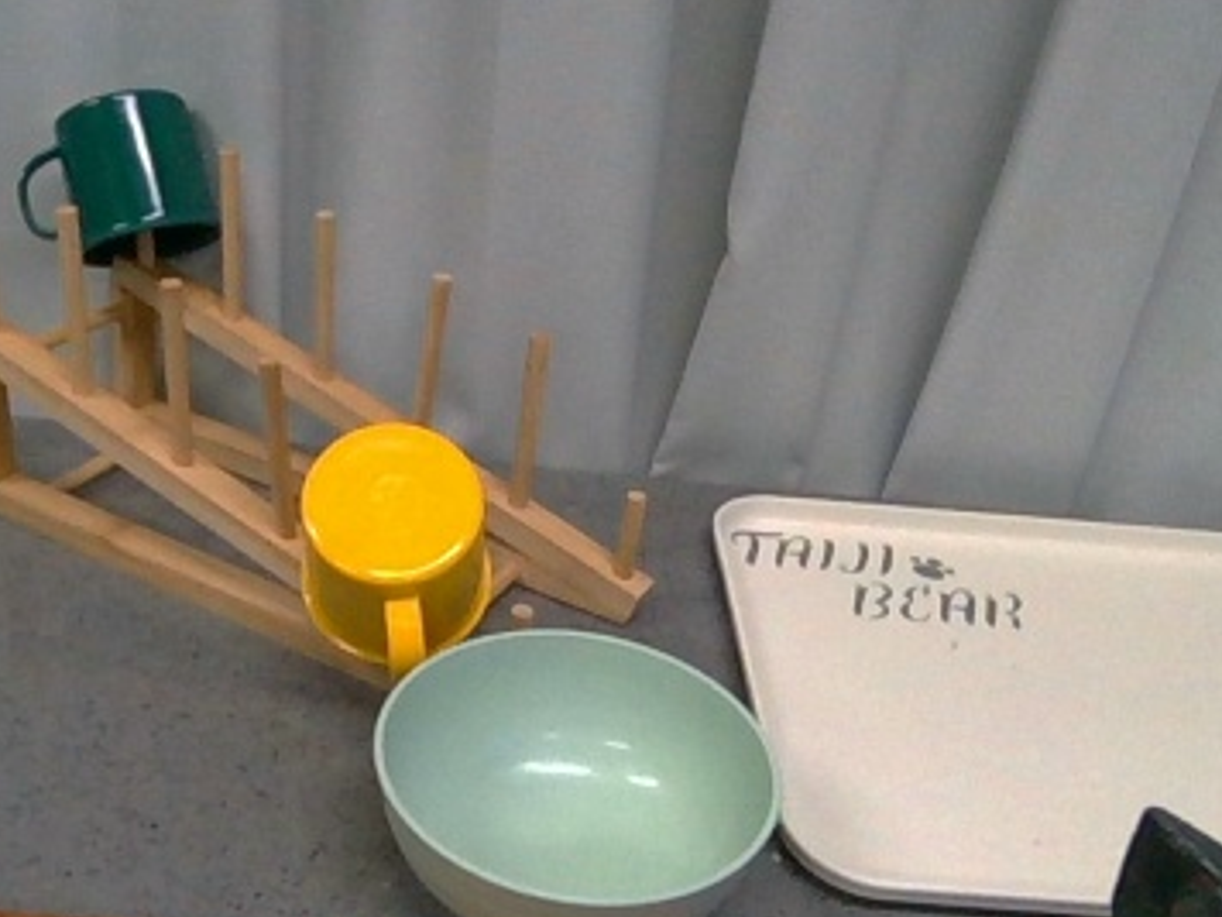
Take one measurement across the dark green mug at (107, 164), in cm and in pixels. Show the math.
Real size ≈ 7.2 cm
Opposite edges: (92, 101), (129, 251)
Size in pixels = sqrt((129 - 92)^2 + (251 - 101)^2) = 154 px
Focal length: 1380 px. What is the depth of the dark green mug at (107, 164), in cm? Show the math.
Depth = focal length * real size / size in pixels = 1380 * 7.2 / 154 = 64.5 cm
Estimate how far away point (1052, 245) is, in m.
0.65
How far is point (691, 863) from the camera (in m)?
0.48
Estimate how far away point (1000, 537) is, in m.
0.72
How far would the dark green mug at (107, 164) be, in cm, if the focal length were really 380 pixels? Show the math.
Depth = focal length * real size / size in pixels = 380 * 7.2 / 154 = 17.8 cm
